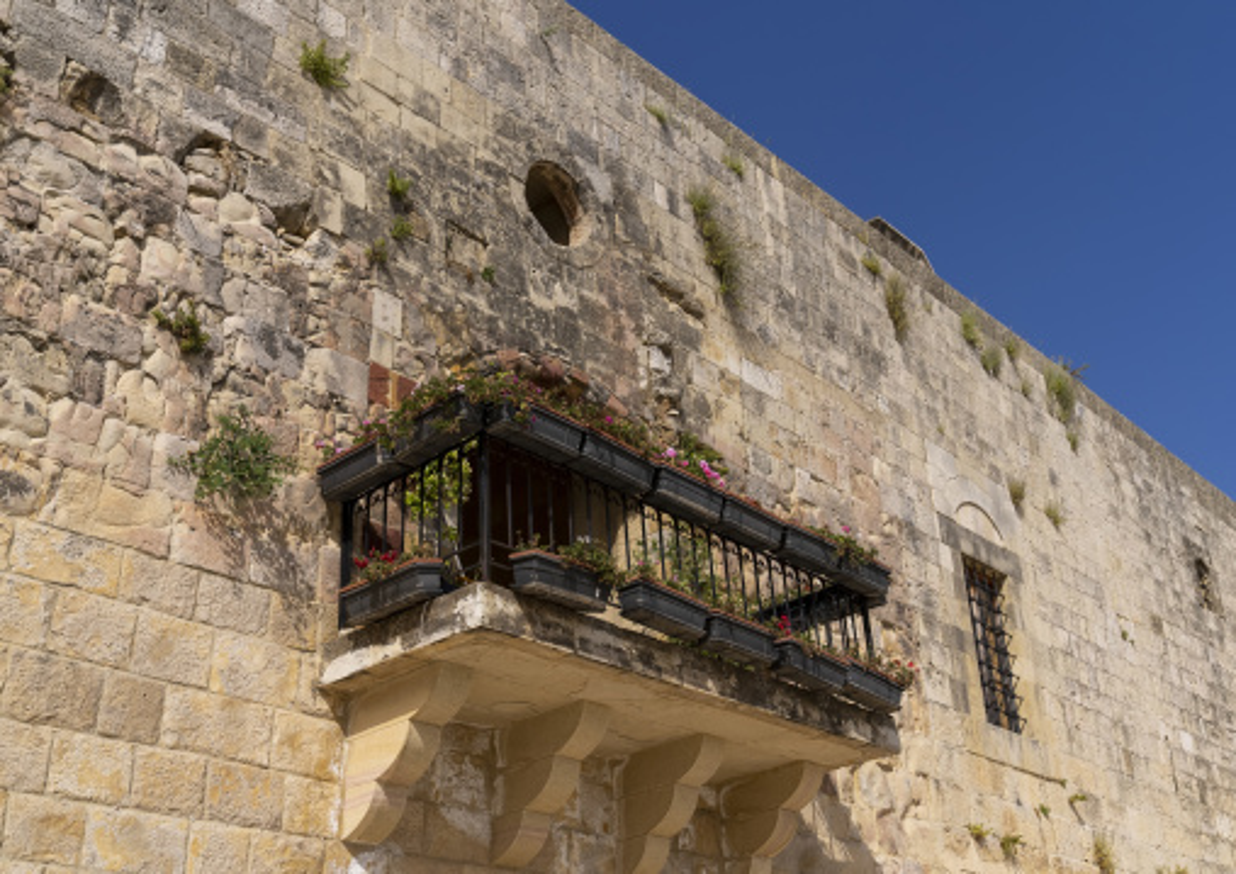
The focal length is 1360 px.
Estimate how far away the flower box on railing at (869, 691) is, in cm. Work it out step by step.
Edges: (845, 676), (900, 704)
Physical span ≈ 35.1 cm
Apparent span = √((900 - 845)² + (704 - 676)²) = 62 px
Distance from the camera = focal length × physical span / apparent span = 1360 × 35.1 / 62 = 769.9 cm
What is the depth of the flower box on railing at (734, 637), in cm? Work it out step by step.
Edges: (706, 632), (776, 655)
Physical span ≈ 36.7 cm
Apparent span = √((776 - 706)² + (655 - 632)²) = 74 px
Distance from the camera = focal length × physical span / apparent span = 1360 × 36.7 / 74 = 674.5 cm
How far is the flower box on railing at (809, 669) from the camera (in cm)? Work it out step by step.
Edges: (776, 649), (845, 681)
Physical span ≈ 40.1 cm
Apparent span = √((845 - 776)² + (681 - 649)²) = 76 px
Distance from the camera = focal length × physical span / apparent span = 1360 × 40.1 / 76 = 717.6 cm
